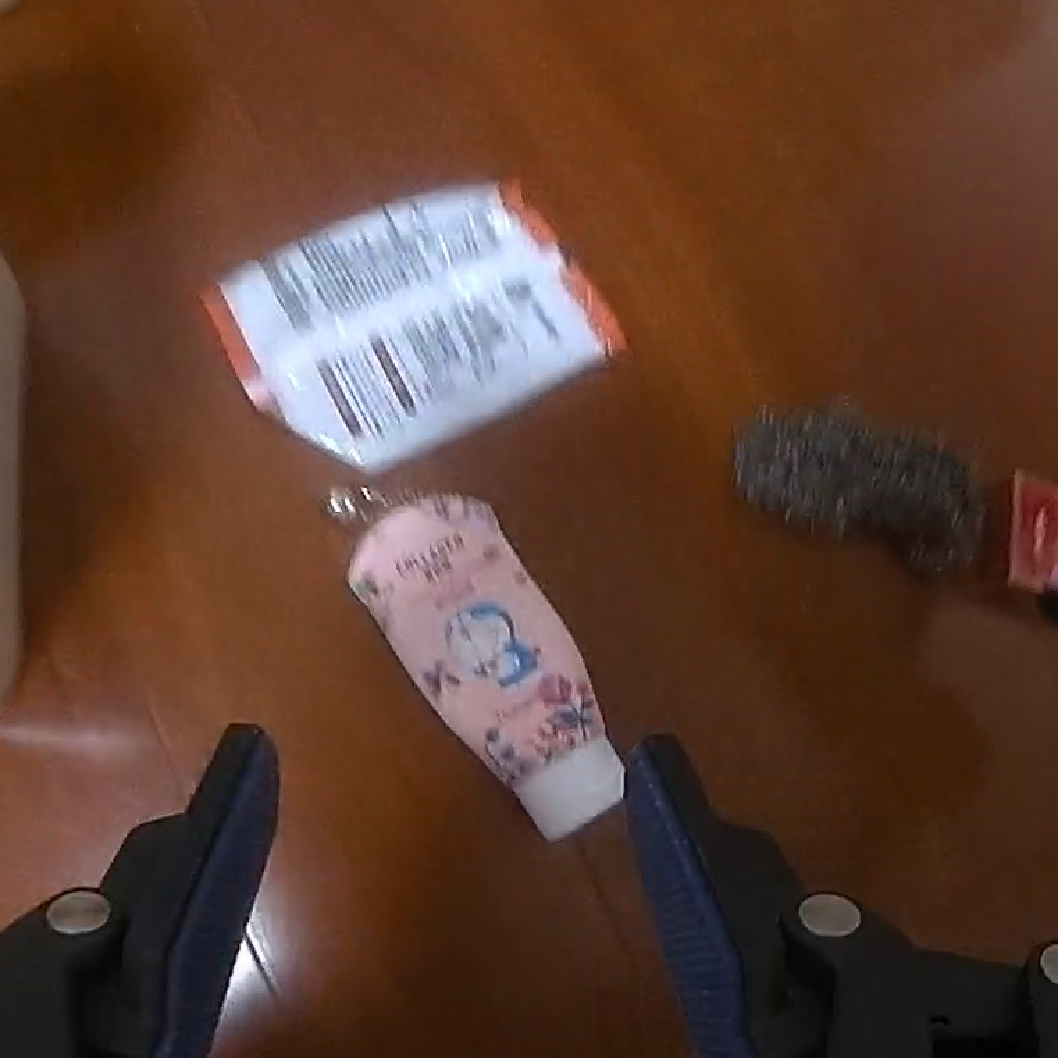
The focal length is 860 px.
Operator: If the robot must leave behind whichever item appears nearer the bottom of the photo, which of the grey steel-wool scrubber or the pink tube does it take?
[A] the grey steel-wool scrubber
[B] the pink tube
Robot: [A] the grey steel-wool scrubber
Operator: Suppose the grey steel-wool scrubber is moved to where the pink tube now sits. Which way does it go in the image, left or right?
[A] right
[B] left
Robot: [B] left
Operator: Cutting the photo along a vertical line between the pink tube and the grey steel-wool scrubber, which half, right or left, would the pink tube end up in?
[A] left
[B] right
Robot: [A] left
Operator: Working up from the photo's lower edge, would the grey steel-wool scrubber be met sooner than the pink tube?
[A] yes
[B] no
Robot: [B] no
